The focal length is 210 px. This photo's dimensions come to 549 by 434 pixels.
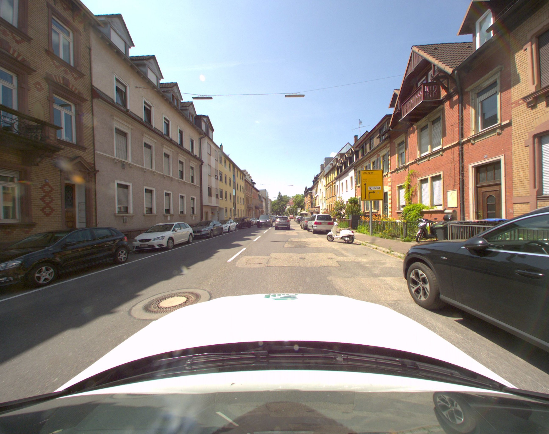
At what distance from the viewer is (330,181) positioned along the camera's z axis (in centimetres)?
4081

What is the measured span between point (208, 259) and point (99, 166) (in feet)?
29.1

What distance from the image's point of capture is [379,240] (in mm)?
11643

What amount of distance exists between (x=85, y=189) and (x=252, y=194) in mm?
51280

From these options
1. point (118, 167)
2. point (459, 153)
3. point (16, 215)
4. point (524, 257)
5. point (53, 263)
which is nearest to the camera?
point (524, 257)

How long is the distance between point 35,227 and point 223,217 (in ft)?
83.2

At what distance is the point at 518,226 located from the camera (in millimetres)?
2226

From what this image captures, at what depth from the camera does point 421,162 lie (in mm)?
12963

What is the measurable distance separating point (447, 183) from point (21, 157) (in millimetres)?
19086

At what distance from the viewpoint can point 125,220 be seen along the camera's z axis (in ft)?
42.1

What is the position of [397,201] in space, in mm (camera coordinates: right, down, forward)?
(9415, -1142, 16248)

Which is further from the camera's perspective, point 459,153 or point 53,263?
point 459,153

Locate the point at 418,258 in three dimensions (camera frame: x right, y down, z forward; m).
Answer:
(2.36, 0.71, 3.46)

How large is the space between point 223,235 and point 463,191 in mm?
17377

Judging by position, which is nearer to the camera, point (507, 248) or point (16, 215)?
point (507, 248)

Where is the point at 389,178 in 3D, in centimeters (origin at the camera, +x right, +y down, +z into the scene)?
(941, -308, 1742)

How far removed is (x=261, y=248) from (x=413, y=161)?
38.7ft

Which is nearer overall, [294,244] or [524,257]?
[524,257]

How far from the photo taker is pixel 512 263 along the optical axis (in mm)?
2092

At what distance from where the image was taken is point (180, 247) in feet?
38.9

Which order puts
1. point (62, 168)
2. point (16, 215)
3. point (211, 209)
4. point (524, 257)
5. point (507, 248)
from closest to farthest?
point (524, 257) < point (507, 248) < point (16, 215) < point (62, 168) < point (211, 209)

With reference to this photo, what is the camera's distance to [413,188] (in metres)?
13.7

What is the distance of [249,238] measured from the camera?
1537 centimetres
